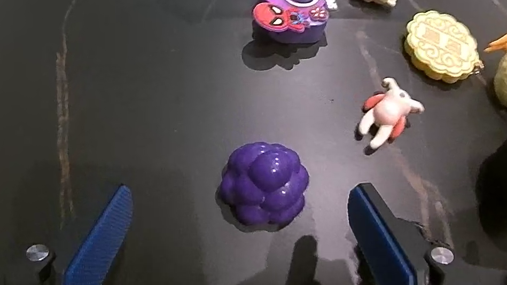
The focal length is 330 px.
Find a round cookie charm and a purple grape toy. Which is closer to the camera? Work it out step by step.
Round cookie charm: pixel (441, 46), depth ≈ 19.2 cm
Purple grape toy: pixel (265, 179), depth ≈ 12.8 cm
Comparison: 12.8 < 19.2
Answer: purple grape toy
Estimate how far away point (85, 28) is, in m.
0.205
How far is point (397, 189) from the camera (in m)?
0.155
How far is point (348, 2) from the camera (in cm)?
22.9
